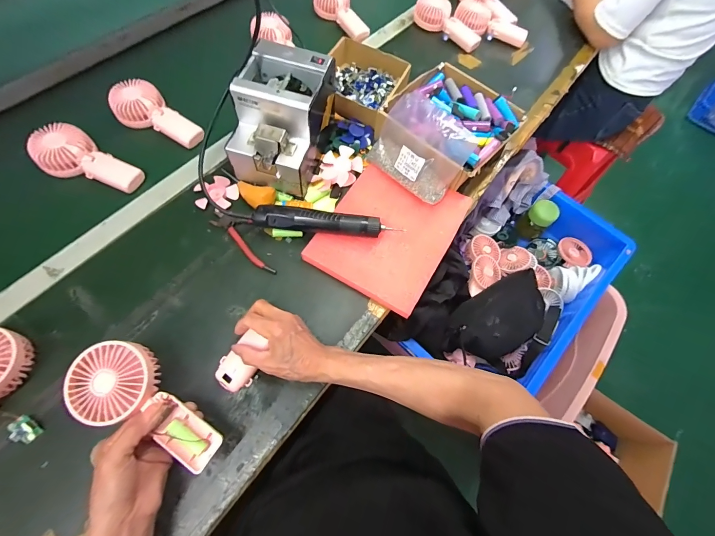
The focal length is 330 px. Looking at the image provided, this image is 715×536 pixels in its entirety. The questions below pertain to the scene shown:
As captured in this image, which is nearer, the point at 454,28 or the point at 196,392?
the point at 196,392

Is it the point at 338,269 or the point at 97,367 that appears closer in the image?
the point at 97,367

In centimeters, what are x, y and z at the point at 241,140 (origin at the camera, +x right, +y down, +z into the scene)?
(-18.6, -20.5, 52.5)

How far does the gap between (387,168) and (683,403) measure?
5.244 feet

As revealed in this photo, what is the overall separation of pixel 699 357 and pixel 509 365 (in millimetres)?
1159

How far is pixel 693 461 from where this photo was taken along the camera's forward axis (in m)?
1.197

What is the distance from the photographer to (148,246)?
501 millimetres

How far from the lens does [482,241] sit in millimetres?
839

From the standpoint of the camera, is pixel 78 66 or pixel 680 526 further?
pixel 680 526

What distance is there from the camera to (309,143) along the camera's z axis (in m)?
0.525

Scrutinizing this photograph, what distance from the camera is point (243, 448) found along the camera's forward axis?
1.357 ft

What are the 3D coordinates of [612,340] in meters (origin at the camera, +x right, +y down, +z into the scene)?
(0.626, 0.178, 0.802)

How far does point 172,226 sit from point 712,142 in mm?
2320

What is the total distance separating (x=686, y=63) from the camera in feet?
2.544

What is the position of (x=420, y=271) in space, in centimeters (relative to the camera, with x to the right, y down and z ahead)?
(10.0, 0.6, 51.8)

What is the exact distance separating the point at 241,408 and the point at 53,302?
309 millimetres

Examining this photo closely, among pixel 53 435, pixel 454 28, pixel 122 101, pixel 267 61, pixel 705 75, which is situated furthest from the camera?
pixel 705 75

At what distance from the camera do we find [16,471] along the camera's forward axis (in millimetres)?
384

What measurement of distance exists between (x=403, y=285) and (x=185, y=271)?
33.9 centimetres

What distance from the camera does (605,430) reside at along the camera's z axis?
0.984 m

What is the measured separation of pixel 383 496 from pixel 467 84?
70.8cm

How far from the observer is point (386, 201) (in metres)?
0.577

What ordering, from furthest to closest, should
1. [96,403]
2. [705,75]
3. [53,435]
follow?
1. [705,75]
2. [53,435]
3. [96,403]
